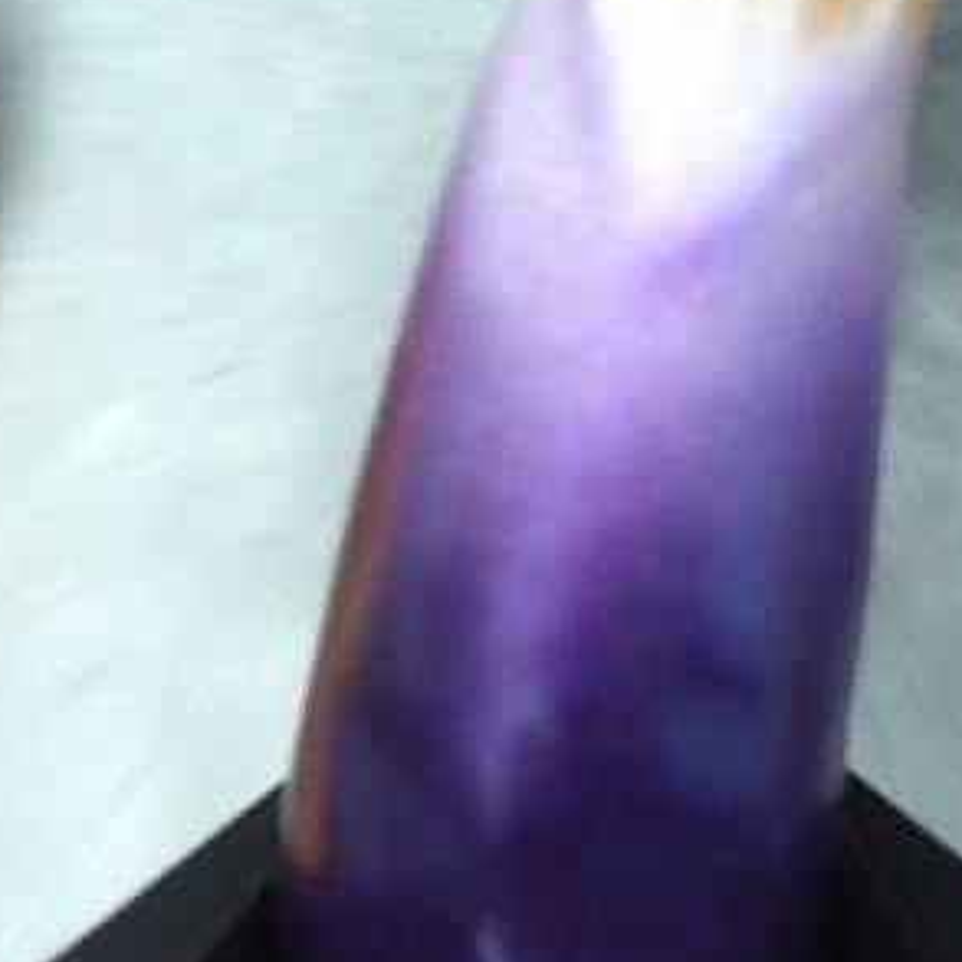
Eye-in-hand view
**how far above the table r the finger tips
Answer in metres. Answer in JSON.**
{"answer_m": 0.027}

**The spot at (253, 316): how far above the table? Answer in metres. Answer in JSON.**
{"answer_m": 0.000}

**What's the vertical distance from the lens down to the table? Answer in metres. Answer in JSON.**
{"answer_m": 0.135}

